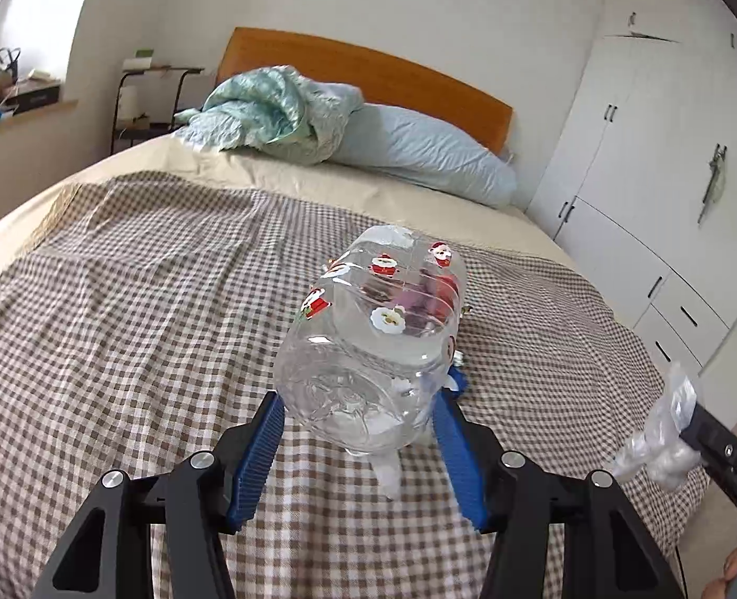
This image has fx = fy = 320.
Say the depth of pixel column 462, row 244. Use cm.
79.7
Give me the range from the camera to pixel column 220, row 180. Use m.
0.669
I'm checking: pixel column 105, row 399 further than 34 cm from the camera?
Nope.
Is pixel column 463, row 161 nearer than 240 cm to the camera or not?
Yep.
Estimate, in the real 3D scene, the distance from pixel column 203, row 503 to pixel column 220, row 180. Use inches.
29.9
